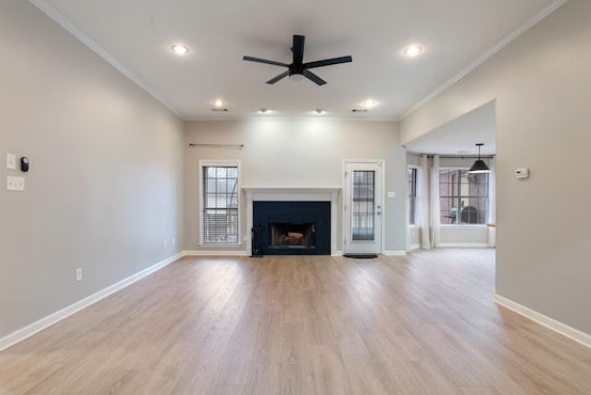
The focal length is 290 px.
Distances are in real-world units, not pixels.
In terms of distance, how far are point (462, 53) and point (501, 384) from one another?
133 inches

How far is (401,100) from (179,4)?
12.5ft

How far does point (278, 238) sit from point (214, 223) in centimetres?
142

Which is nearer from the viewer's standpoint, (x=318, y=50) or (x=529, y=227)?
(x=529, y=227)

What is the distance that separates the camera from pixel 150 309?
2.94m

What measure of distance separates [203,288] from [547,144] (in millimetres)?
4001

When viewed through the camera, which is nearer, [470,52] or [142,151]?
[470,52]

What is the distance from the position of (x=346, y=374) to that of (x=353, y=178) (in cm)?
473

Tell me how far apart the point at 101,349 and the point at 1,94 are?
6.83 feet

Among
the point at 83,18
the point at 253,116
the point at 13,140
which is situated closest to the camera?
the point at 13,140

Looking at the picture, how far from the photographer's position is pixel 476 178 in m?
7.98

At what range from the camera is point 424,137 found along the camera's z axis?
17.7 ft

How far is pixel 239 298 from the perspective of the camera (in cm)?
329

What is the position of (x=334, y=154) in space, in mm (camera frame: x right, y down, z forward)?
(825, -910, 6163)

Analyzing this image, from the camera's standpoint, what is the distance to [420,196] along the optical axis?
750 centimetres

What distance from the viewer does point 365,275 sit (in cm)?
440

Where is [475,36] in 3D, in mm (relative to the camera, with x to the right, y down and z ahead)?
(1889, -1683, 3102)

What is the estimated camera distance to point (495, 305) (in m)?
3.13

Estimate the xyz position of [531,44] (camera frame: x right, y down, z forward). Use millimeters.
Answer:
(2268, -1465, 2837)

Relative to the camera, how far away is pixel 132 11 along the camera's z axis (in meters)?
2.67

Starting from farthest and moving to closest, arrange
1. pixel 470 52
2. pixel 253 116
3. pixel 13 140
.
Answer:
pixel 253 116 > pixel 470 52 > pixel 13 140

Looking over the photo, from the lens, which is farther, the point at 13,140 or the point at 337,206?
the point at 337,206

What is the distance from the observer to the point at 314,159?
6.14m
